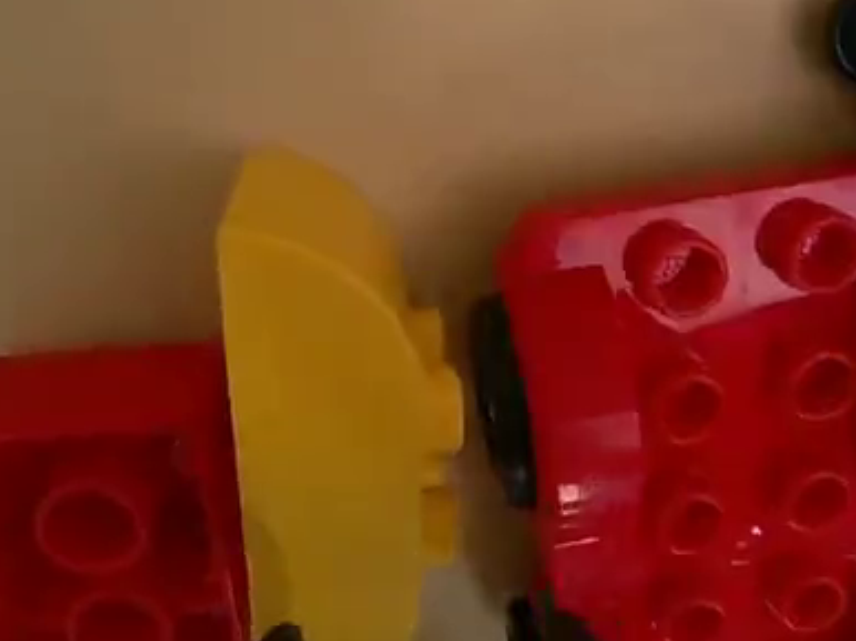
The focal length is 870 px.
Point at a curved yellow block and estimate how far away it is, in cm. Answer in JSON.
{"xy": [329, 431], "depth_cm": 9.1}
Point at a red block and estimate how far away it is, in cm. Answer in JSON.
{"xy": [103, 584], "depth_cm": 10.0}
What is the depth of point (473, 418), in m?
0.124
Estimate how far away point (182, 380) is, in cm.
10.1
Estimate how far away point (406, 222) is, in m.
0.113
